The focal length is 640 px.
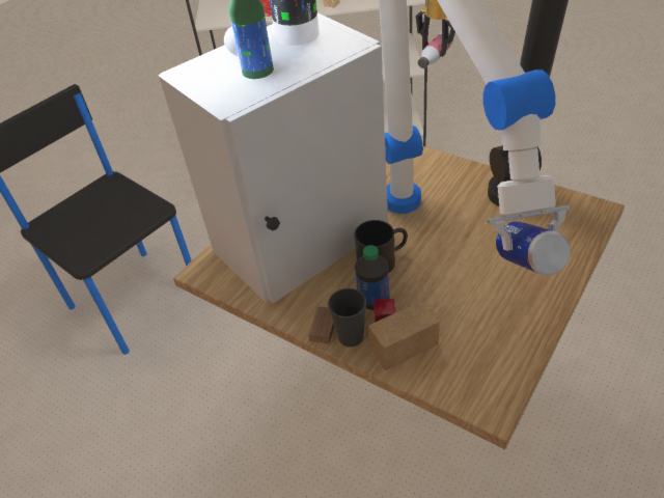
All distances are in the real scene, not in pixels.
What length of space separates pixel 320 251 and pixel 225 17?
3.615ft

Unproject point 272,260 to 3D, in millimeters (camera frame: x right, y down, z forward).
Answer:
(-123, 25, 1312)

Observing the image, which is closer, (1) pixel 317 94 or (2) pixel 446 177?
(1) pixel 317 94

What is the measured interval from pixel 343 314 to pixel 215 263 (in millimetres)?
371

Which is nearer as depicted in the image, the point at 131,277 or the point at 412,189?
the point at 412,189

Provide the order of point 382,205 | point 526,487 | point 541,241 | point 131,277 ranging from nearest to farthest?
point 541,241 < point 382,205 < point 526,487 < point 131,277

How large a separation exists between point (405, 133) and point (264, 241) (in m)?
0.413

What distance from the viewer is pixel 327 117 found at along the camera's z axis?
120.2cm

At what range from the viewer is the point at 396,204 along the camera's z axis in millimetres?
1537

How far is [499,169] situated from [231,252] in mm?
644

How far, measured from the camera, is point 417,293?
1.375 m

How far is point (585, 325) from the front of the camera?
93.68 inches

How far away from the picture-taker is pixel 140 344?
250.1 centimetres

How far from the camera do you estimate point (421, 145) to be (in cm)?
144.2

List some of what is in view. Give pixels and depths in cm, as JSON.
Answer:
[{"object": "can", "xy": [535, 248], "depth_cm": 91.4}, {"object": "bottle", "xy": [372, 276], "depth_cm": 128.1}, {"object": "cup", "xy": [348, 306], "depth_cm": 128.6}]

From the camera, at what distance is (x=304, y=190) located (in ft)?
4.150

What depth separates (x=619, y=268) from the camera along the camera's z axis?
2561 millimetres

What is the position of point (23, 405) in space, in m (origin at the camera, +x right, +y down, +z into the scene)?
(-1.136, 0.575, 2.349)
